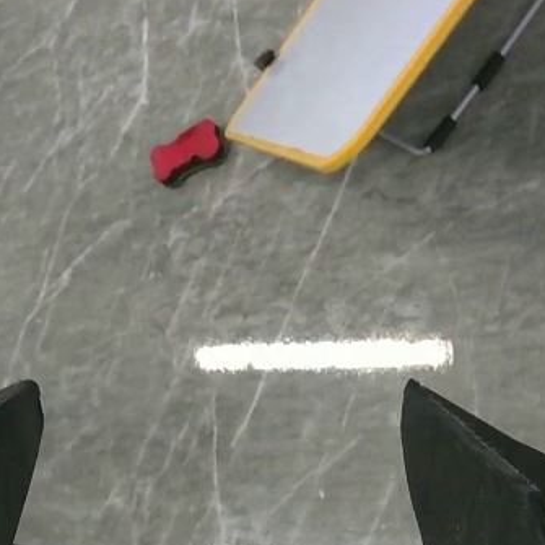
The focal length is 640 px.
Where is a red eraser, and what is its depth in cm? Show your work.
Position in the image: (197, 150)
Edges: (178, 135), (197, 172)
Size in pixels = √((197 - 178)² + (172 - 135)²) = 42 px
Actual size ≈ 3.8 cm
Distance from the camera = focal length × actual size / size in pixels = 640 × 3.8 / 42 = 57.9 cm
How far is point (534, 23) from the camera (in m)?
0.46
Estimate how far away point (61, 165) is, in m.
0.69
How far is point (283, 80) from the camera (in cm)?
46.6
